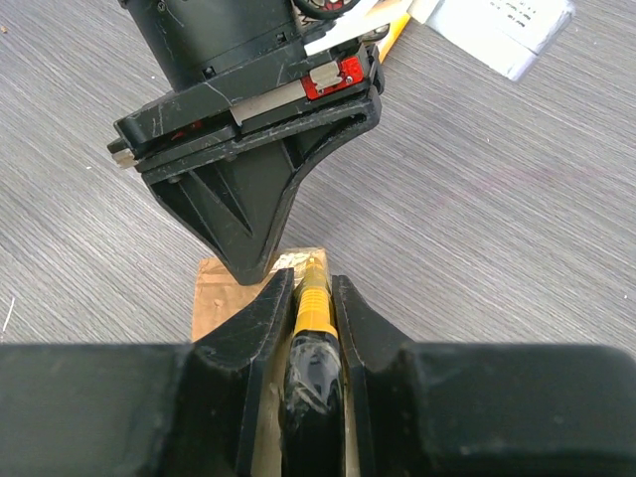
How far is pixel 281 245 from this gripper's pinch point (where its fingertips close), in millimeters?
146

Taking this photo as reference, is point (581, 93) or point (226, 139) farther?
point (581, 93)

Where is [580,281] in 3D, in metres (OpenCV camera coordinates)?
(0.189, 0.032, 0.279)

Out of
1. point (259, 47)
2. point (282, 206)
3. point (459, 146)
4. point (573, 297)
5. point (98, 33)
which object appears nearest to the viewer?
point (259, 47)

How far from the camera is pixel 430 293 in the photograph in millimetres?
278

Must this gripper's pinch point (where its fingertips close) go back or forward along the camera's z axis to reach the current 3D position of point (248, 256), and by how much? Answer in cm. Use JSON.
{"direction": "forward", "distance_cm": 4.4}

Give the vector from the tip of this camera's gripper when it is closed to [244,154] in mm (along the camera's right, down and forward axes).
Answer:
(-28, -52, 10)

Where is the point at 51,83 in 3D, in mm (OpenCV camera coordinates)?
(-245, -141, 351)

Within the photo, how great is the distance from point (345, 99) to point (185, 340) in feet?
0.681

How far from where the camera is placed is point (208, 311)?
0.205 m

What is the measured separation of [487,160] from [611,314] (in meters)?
0.143

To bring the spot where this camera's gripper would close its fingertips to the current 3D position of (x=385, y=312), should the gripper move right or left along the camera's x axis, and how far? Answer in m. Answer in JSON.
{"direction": "right", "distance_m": 0.049}

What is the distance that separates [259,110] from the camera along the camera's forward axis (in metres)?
0.135

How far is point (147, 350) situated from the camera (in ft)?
0.110

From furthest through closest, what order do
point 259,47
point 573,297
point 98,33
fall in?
point 98,33 → point 573,297 → point 259,47

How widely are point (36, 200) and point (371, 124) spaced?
11.93 inches

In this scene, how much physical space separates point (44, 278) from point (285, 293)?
0.258 meters

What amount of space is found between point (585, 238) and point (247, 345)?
30.3cm

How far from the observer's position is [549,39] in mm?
111

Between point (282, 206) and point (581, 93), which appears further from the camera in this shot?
point (581, 93)

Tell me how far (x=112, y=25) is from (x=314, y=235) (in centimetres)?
29.6

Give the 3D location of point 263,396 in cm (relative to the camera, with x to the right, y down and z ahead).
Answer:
(-0.9, 2.5, 6.1)

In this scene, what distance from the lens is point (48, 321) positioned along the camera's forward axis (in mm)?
275

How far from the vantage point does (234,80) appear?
12.4 cm

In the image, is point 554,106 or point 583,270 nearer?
point 583,270

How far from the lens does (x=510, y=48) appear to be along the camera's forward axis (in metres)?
0.114

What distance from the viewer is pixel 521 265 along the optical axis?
284 millimetres
